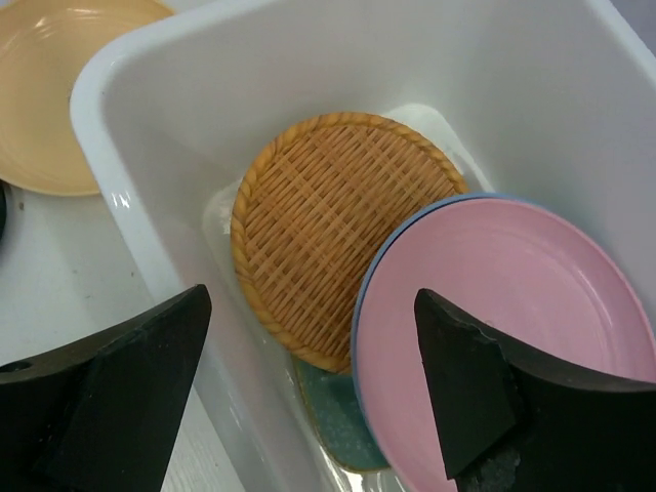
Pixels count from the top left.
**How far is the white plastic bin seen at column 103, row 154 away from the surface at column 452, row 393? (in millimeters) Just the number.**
157

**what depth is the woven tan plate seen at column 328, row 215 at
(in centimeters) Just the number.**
26.2

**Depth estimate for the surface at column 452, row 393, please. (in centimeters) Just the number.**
10.6

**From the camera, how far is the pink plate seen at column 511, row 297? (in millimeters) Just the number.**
265

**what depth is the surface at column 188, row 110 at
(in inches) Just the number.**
8.6

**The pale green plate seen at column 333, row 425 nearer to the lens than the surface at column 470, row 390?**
no

